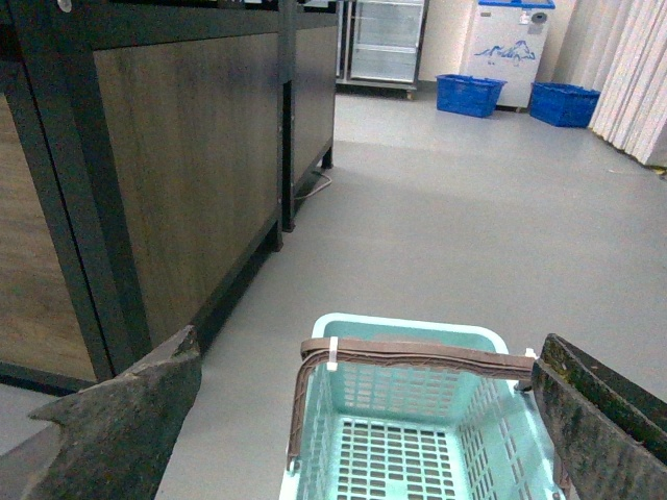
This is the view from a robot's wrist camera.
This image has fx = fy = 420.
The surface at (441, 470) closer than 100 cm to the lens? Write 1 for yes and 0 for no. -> 1
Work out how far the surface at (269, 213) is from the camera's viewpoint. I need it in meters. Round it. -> 1.11 m
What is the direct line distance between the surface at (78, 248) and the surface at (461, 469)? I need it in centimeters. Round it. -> 63 cm
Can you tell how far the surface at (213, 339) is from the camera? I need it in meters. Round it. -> 0.87 m
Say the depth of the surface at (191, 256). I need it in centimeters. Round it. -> 71 cm
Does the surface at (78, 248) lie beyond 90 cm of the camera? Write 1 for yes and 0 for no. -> 0
